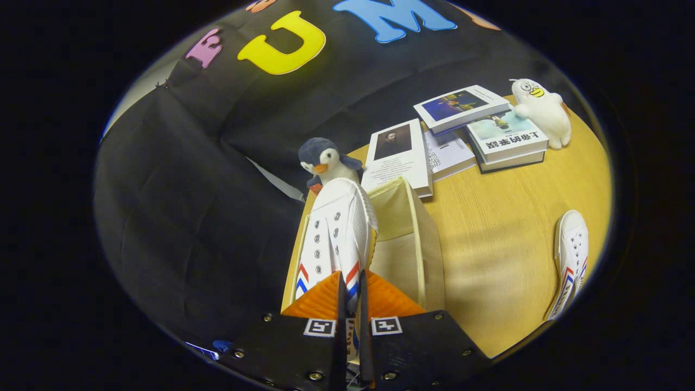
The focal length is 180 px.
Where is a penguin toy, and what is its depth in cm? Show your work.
Position in the image: (329, 164)
Endpoints: (300, 163), (356, 159)
Size in pixels = sqrt((356 - 300)^2 + (163 - 159)^2) = 56 px
Physical size ≈ 14.5 cm
Distance from the camera = focal length * physical size / size in pixels = 180 * 14.5 / 56 = 46.6 cm
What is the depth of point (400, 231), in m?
0.326
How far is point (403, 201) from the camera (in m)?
0.256
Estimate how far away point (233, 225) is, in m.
0.721
